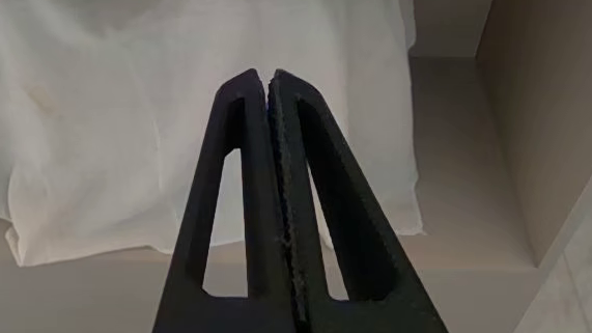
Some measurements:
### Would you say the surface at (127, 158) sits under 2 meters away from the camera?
yes

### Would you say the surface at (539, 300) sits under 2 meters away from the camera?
yes

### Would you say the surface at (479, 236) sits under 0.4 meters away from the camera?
no

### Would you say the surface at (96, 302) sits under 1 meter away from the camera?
yes

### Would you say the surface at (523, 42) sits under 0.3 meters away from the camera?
no

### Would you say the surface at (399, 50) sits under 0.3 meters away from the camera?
no

